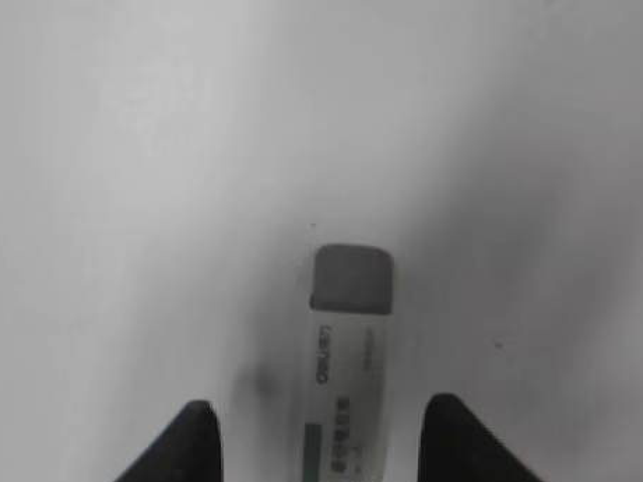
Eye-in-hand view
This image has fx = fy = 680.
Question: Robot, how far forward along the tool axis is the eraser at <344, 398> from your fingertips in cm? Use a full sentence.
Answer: Along the gripper's pointing direction, the eraser at <344, 398> lies ahead of the fingertips by 1.3 cm.

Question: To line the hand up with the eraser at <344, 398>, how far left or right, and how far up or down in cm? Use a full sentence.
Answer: Centering the claw on the eraser at <344, 398> means moving it 0.4 cm right and 0.3 cm up.

